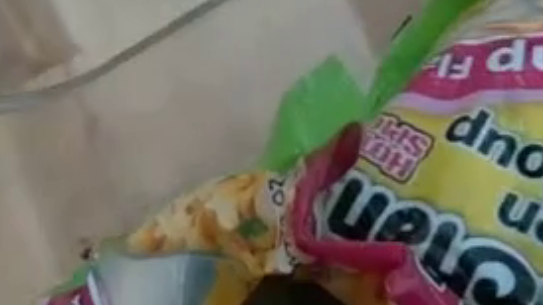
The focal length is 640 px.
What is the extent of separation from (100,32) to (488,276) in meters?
0.17

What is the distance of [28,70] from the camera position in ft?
0.76

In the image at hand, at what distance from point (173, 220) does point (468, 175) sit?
5.2 cm

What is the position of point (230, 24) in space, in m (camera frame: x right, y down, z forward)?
(-0.014, -0.043, 0.221)

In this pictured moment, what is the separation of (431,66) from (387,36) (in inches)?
3.51

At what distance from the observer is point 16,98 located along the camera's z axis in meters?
0.23

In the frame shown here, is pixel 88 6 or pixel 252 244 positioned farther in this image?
pixel 88 6

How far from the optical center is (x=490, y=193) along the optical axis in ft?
0.35

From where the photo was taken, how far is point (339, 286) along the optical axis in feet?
0.35

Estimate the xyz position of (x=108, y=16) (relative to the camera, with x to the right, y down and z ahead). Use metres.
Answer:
(-0.059, -0.048, 0.230)

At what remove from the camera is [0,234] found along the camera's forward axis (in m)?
0.23

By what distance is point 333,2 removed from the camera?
21.6cm

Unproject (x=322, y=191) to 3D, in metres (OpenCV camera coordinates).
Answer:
(0.009, 0.007, 0.116)

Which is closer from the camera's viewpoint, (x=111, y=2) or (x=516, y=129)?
(x=516, y=129)

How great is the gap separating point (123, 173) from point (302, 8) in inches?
3.22

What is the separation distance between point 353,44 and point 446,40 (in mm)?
83

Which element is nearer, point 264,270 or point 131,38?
point 264,270

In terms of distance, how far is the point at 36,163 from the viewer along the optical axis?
0.744ft

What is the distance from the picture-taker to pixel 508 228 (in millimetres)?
105

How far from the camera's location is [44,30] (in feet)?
0.77

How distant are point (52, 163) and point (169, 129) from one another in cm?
4.5
